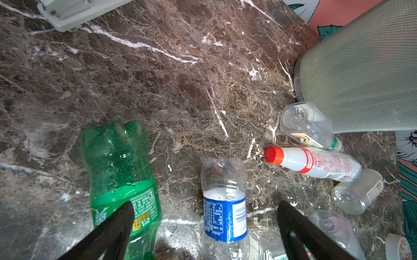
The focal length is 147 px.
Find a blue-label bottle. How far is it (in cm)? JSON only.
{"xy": [223, 216], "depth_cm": 17.2}
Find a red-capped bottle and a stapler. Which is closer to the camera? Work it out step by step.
Red-capped bottle: pixel (315, 164), depth ≈ 26.7 cm
Stapler: pixel (74, 13), depth ≈ 17.9 cm
Compare the depths: 17.9 < 26.7
Answer: stapler
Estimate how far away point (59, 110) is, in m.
0.168
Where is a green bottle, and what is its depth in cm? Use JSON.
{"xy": [119, 162], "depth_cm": 13.9}
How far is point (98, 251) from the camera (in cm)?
6.4
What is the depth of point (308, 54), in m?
0.341
